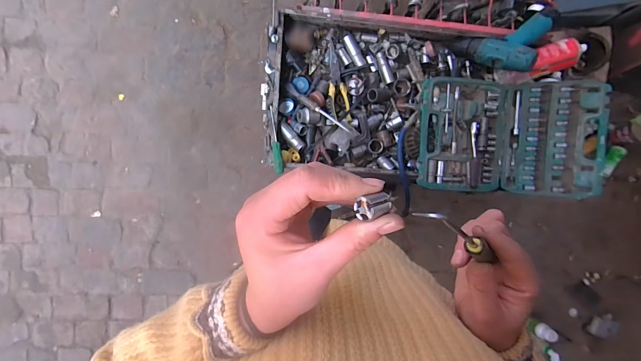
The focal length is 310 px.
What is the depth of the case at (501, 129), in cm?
68.6
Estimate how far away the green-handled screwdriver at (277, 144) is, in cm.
68.2
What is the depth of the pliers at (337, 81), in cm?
71.8
